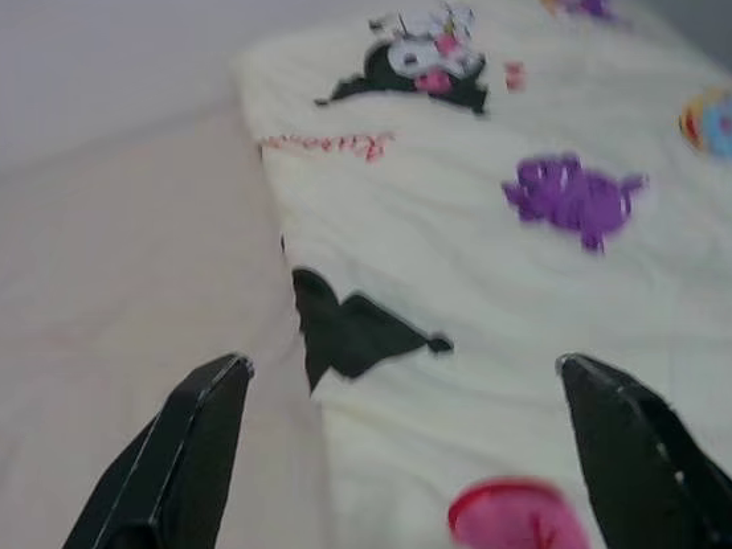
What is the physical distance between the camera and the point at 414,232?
44.8 cm

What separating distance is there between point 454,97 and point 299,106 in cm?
18.9

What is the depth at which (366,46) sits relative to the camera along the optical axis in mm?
700

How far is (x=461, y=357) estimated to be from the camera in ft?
1.20

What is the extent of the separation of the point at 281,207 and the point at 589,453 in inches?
18.15

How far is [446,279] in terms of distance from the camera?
410mm

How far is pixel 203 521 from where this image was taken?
80 mm

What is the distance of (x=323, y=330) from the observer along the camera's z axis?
386 mm

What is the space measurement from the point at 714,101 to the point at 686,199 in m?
0.15

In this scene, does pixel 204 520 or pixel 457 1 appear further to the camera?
pixel 457 1

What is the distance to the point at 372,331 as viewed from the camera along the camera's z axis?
0.38 meters

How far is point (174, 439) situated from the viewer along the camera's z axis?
77 mm

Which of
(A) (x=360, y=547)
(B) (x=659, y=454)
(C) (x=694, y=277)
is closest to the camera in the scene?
(B) (x=659, y=454)

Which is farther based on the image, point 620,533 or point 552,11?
point 552,11

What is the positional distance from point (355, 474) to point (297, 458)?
8.9 cm

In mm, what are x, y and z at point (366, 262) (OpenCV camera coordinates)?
(0, -10, 439)

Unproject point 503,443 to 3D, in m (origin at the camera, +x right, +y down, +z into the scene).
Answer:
(0.083, 0.102, 0.321)

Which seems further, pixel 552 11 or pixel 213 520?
pixel 552 11

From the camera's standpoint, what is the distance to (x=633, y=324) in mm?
354

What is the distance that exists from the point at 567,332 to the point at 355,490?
6.80 inches

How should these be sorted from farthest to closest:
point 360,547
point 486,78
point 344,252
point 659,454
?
point 486,78
point 344,252
point 360,547
point 659,454

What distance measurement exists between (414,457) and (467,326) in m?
0.11

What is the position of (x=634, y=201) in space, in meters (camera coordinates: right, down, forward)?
(0.213, -0.058, 0.423)
